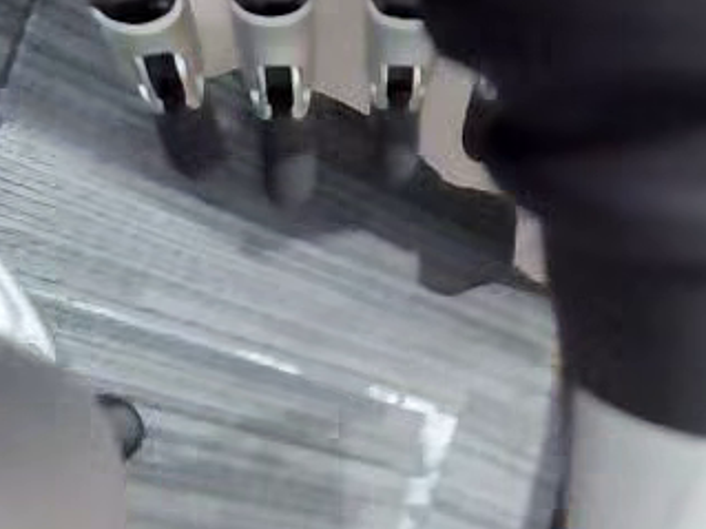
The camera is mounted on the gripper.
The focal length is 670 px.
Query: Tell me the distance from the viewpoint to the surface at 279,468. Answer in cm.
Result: About 63.9 centimeters
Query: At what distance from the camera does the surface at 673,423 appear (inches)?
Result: About 2.7 inches
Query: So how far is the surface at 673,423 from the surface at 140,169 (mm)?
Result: About 574 millimeters
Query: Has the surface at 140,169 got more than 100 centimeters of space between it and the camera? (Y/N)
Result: N
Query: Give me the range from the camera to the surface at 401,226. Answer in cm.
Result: About 69.5 centimeters
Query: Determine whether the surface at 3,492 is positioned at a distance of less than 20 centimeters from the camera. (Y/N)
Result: Y
